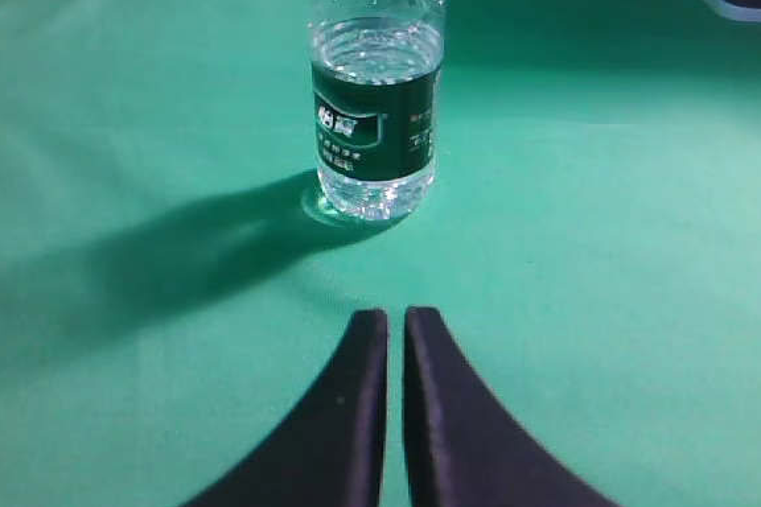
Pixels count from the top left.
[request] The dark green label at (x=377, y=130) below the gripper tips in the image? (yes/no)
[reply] No.
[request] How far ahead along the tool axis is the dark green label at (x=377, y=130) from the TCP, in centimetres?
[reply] 17.2 cm ahead.
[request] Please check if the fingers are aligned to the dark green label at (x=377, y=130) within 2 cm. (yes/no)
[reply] Yes
